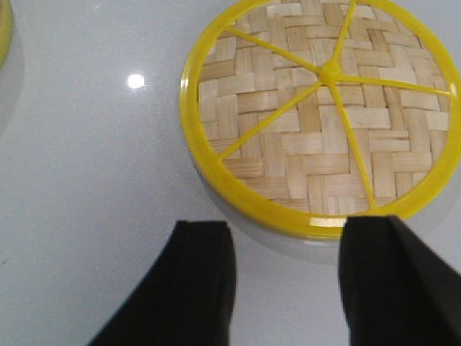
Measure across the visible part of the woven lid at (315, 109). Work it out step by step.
Physical size ≈ 21.9 cm
Edge pixels: (190, 147), (454, 67)
Apparent size = √((454 − 190)² + (147 − 67)²) = 276 px
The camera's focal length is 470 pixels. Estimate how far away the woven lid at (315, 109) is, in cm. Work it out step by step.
Distance = focal length × physical size ÷ apparent size = 470 × 21.9 ÷ 276 = 37.3 cm
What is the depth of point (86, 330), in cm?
30.3
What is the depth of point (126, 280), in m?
0.32
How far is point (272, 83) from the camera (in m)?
0.35
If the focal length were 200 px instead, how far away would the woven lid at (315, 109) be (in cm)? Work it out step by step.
Distance = focal length × physical size ÷ apparent size = 200 × 21.9 ÷ 276 = 15.9 cm
